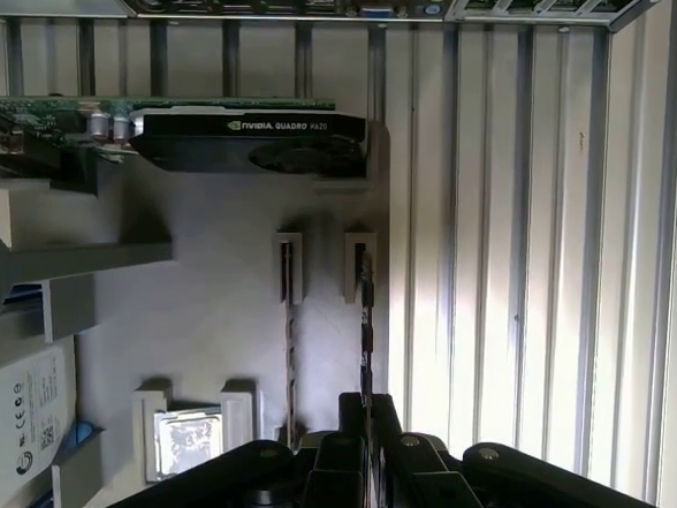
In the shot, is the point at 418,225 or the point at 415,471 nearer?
the point at 415,471

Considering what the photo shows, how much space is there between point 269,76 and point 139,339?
158 millimetres

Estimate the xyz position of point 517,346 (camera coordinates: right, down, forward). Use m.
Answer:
(0.100, 0.051, 0.252)

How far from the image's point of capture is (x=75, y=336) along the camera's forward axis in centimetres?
24.6

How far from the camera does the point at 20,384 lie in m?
0.202

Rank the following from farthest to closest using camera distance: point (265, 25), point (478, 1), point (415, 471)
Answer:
point (265, 25)
point (478, 1)
point (415, 471)

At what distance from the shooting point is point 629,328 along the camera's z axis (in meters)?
0.252

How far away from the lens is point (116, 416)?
249 millimetres

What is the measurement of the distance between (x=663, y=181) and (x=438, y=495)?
240 millimetres

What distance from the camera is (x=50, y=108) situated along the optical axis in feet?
0.556

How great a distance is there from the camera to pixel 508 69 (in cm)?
24.2

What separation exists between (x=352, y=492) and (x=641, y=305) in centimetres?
23.3

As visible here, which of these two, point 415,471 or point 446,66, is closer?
point 415,471

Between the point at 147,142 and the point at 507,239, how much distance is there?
18.3cm

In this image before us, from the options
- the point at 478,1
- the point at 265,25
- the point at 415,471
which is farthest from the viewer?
the point at 265,25

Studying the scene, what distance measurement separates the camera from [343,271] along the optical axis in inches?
9.60

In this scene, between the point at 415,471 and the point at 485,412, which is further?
the point at 485,412

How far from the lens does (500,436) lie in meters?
0.255

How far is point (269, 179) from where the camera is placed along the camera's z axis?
24.0cm

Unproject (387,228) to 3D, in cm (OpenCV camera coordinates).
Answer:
(2.6, -1.3, 24.4)

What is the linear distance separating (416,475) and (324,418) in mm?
162

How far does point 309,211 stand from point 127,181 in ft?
0.322

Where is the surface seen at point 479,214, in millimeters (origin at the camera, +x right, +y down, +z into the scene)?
(76, -21, 246)
